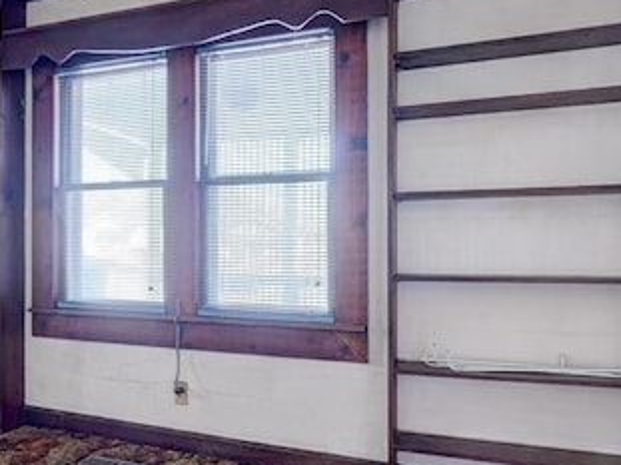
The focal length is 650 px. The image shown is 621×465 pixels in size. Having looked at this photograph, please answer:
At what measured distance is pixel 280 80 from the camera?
10.3ft

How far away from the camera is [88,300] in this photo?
3.48 meters

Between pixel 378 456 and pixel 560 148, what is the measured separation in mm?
1493

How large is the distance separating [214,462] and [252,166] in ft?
4.80

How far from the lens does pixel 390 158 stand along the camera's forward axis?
2.68 meters

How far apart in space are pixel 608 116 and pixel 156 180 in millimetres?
2037

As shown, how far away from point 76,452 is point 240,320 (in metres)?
1.09

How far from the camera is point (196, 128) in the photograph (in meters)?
3.25

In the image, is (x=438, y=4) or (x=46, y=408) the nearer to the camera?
(x=438, y=4)

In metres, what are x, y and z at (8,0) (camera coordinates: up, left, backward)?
(1.32, 1.71, -3.48)

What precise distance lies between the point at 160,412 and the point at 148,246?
88 cm

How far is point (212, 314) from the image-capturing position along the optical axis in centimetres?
322

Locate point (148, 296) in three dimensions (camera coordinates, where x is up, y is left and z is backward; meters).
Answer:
(-0.34, 0.87, -3.34)

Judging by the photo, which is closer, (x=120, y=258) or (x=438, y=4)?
(x=438, y=4)

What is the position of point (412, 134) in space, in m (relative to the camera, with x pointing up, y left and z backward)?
(0.42, -0.42, -2.90)

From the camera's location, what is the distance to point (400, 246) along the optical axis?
2.90 meters

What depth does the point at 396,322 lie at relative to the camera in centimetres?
275

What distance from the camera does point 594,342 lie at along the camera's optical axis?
270cm

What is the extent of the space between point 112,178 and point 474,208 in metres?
1.86

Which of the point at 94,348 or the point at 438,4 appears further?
the point at 94,348

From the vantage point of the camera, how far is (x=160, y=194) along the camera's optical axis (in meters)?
3.33
